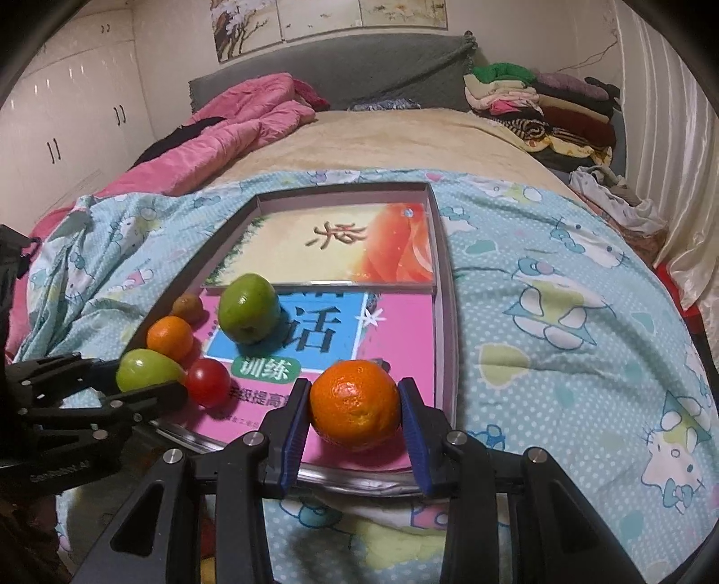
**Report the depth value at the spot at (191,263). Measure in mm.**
229 millimeters or so.

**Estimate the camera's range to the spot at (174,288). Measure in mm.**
About 208 millimeters.

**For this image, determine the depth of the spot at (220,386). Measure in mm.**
About 144 millimeters from the camera.

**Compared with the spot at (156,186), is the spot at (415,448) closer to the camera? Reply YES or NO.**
YES

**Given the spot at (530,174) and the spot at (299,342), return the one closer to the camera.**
Should be the spot at (299,342).

